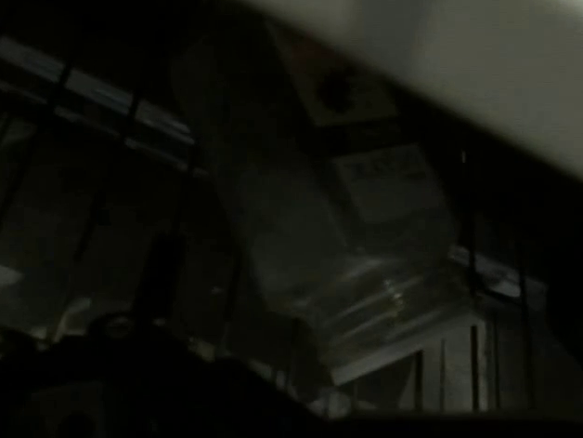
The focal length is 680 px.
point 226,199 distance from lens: 18.3 cm
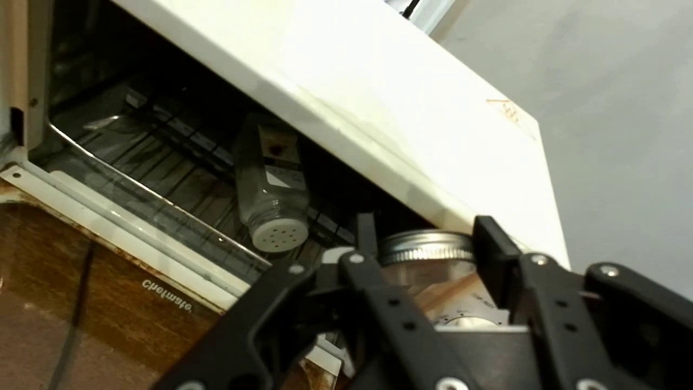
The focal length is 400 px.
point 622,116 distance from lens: 134.9 cm
